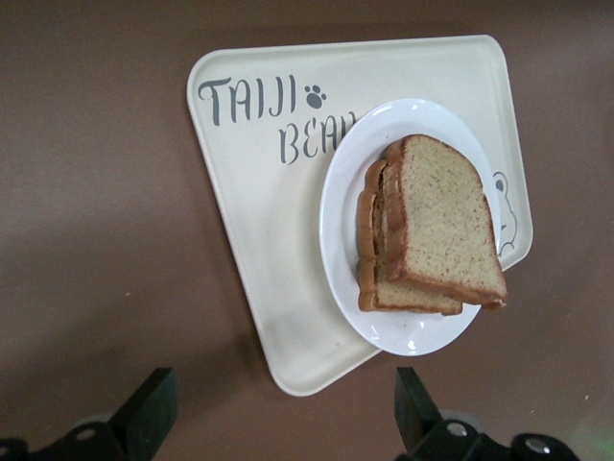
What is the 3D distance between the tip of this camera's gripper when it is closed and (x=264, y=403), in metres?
0.138

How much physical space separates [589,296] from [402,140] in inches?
18.74

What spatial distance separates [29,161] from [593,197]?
0.703 m

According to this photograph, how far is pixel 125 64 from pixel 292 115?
120 mm

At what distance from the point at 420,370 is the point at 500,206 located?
0.702 ft

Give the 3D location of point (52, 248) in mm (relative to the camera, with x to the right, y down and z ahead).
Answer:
(-149, 8, 212)

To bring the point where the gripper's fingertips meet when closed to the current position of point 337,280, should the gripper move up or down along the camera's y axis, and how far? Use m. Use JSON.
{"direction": "up", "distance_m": 0.027}

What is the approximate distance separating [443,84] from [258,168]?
0.234m

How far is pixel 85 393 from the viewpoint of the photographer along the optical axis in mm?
221

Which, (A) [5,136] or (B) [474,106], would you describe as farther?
(B) [474,106]

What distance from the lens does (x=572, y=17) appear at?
0.531m

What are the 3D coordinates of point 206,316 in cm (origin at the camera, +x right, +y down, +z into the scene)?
(-7.2, 5.7, 26.0)

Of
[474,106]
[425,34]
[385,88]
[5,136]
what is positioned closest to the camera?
[5,136]

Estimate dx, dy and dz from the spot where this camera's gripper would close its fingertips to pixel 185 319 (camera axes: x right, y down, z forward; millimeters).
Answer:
(-74, -5, 88)

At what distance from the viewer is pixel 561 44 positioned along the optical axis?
517 mm

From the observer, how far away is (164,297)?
0.245 meters

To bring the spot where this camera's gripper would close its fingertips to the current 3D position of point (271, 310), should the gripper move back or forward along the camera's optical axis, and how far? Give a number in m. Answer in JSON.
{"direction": "forward", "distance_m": 0.120}

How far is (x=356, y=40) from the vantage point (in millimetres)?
328

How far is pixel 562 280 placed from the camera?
0.524 metres

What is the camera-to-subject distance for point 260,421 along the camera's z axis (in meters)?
0.281

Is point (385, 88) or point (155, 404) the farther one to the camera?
point (385, 88)

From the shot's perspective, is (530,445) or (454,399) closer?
(530,445)

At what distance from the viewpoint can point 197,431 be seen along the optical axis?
0.839 ft

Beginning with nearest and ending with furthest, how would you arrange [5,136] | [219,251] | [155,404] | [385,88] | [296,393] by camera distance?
[155,404]
[5,136]
[219,251]
[296,393]
[385,88]

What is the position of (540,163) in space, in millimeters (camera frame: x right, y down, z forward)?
(308, -95, 492)

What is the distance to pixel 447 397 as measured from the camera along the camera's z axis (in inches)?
15.42

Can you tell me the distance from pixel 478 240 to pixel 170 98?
0.257 meters
